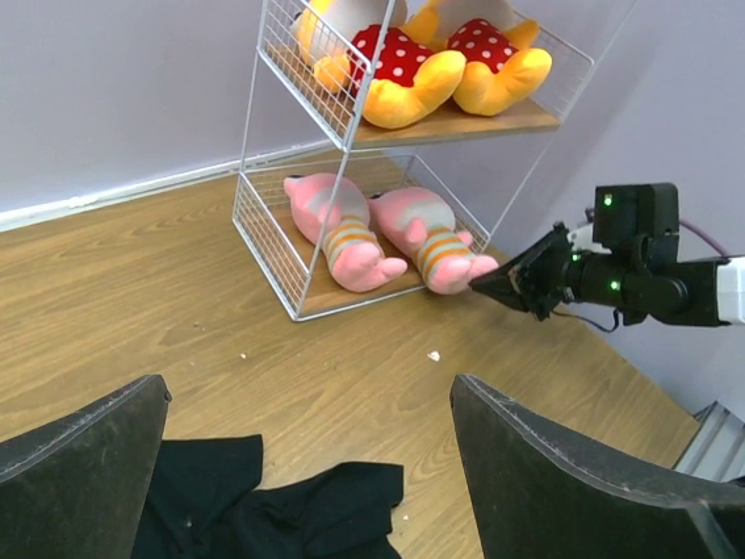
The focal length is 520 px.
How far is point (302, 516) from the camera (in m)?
0.474
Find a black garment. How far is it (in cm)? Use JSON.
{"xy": [229, 558], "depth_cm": 41.9}
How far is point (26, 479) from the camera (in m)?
0.082
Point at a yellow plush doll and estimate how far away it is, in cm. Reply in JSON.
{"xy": [503, 72], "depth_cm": 50.5}
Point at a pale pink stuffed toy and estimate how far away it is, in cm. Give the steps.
Pixel: (417, 220)
Edge pixels: (393, 192), (468, 282)
Apparent span = sqrt((468 - 393)**2 + (282 - 192)**2) = 117 px
Real span ~ 16.2 cm
Depth = focal length * real span / apparent span = 520 * 16.2 / 117 = 72.0 cm
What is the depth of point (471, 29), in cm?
52.9
